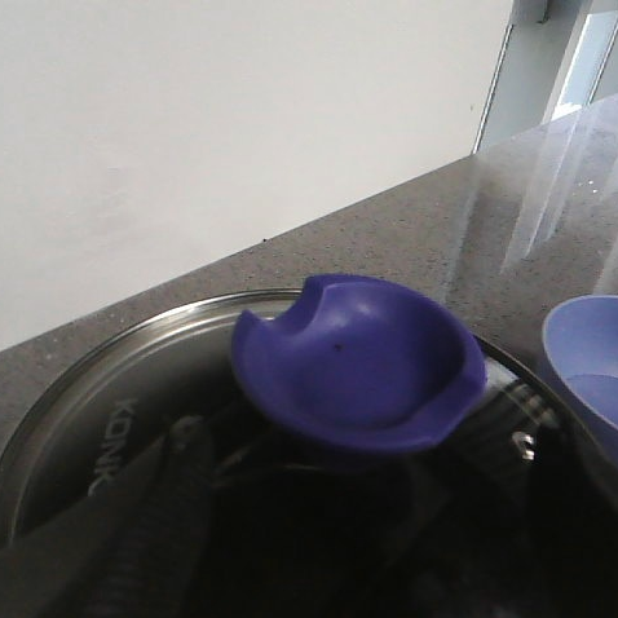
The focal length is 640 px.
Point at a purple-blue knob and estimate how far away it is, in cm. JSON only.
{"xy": [357, 369], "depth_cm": 15.8}
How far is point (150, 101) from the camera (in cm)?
38.2
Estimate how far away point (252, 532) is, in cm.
16.7
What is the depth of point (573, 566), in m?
0.097
